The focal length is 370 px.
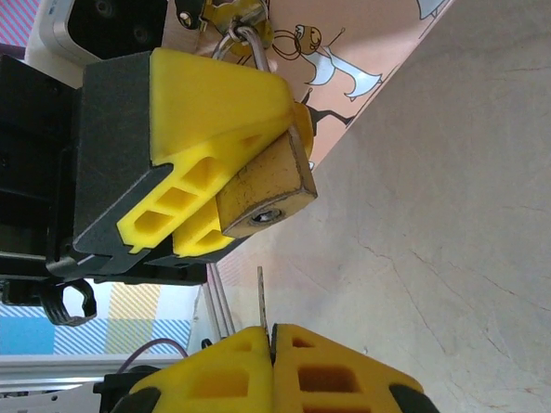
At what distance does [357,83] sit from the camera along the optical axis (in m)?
0.14

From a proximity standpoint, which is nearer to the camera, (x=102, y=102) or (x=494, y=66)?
(x=102, y=102)

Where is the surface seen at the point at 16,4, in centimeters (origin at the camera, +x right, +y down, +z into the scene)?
(-33.3, -26.0, 45.9)

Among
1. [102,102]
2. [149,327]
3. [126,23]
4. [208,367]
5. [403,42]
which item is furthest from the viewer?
[149,327]

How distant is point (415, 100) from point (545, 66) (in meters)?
0.07

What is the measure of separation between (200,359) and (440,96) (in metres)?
0.19

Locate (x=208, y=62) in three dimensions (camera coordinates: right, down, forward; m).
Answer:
(-0.018, -0.038, 0.096)

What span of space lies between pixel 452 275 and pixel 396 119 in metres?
0.10

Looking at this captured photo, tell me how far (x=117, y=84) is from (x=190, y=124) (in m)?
0.03

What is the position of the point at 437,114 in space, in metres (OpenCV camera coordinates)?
(0.087, -0.050, 0.199)

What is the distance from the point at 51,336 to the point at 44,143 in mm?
686

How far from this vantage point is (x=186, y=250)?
4.95 inches

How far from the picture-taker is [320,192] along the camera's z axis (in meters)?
0.31

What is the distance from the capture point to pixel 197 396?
0.219ft

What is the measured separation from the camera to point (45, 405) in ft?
1.09

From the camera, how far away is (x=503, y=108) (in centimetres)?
16.3

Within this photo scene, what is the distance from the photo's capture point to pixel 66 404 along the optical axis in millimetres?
338

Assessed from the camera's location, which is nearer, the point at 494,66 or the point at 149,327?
the point at 494,66

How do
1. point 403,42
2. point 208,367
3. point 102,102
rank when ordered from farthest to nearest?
point 403,42 > point 102,102 > point 208,367

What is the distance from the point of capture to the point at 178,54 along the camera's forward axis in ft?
0.31

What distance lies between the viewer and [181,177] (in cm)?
9.4

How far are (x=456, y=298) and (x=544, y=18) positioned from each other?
4.91 inches

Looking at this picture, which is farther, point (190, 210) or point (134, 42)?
point (134, 42)
